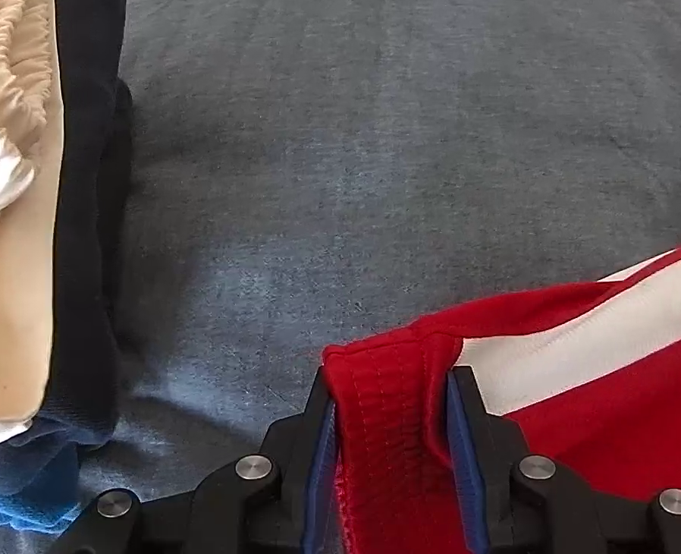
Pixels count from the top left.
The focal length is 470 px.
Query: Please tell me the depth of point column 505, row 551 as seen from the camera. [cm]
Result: 6.1
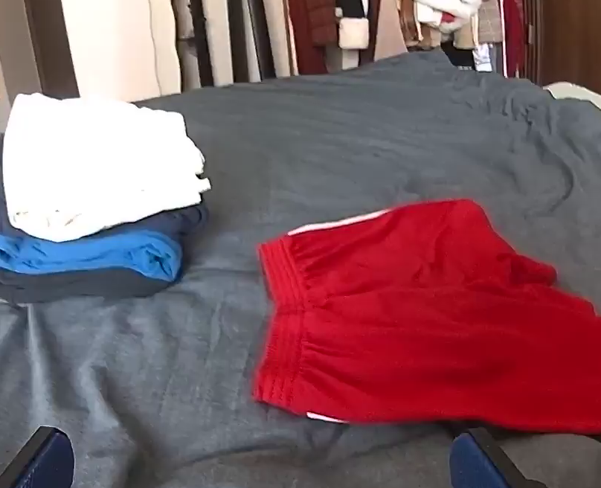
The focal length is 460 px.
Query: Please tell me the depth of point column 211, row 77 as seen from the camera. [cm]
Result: 197.1
